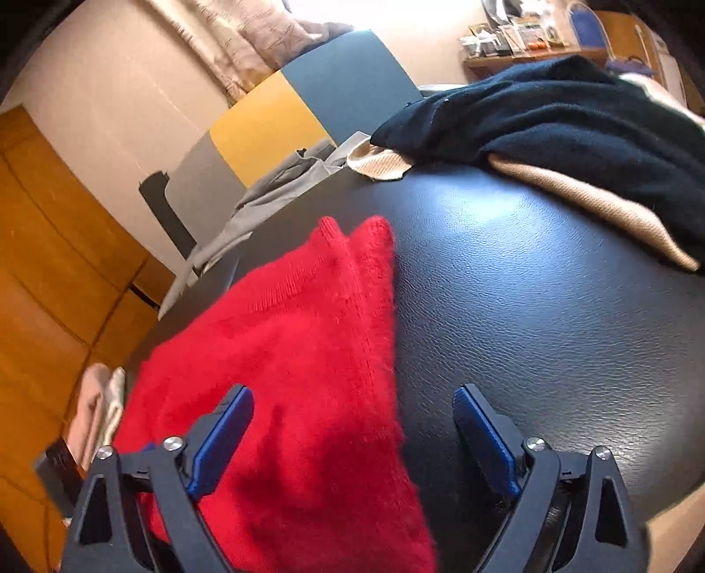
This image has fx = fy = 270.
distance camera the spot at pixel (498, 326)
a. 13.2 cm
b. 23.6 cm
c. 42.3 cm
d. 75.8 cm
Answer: a.
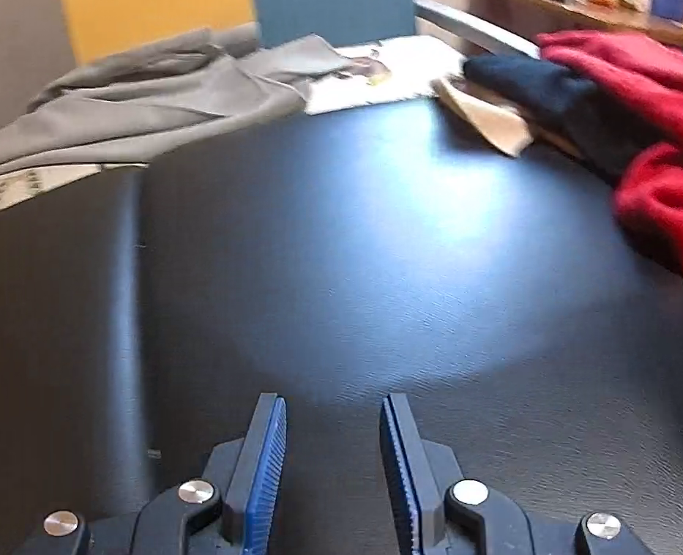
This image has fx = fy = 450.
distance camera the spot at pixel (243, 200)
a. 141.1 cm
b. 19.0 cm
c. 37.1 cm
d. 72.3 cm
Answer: c.
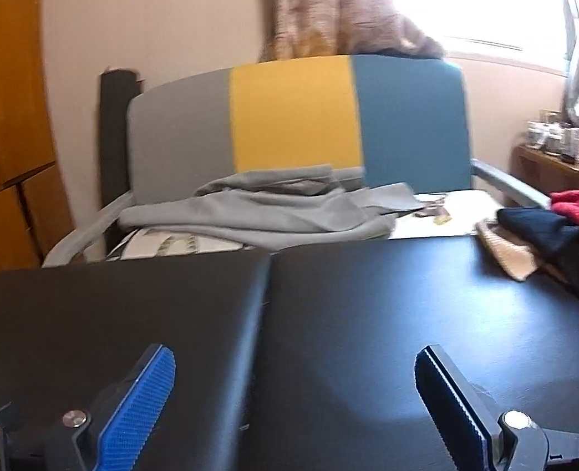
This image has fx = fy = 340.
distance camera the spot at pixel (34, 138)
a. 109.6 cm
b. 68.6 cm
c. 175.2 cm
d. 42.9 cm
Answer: a.
